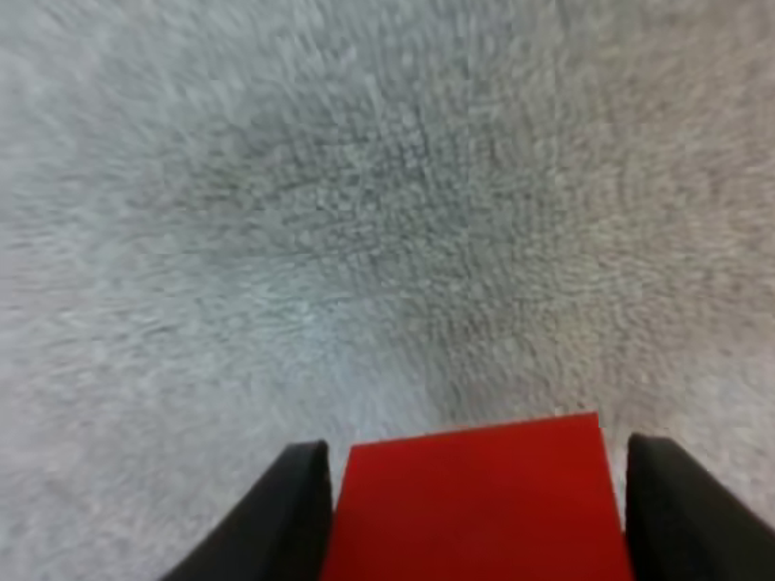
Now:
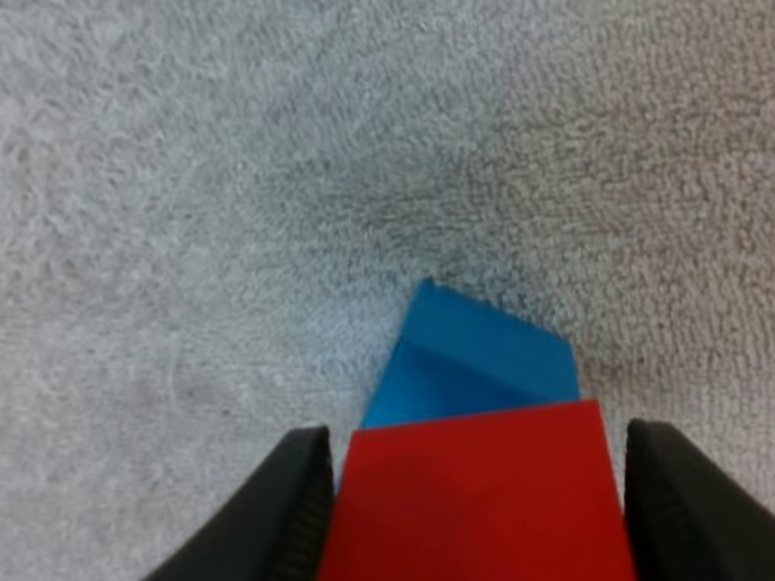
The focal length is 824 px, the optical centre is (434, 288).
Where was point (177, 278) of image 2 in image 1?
out of view
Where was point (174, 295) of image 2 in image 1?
out of view
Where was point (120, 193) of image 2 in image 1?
out of view
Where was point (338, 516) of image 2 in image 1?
on the gripper
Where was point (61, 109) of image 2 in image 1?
out of view
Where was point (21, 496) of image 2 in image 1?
out of view
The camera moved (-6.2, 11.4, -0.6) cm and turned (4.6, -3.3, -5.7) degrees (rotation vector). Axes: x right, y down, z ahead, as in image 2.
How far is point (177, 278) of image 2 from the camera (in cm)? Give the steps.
Match in image 1: out of view, so can't triangulate
Depth ≈ 20.3 cm
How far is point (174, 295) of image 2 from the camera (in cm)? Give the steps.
Match in image 1: out of view, so can't triangulate
Depth ≈ 20.4 cm
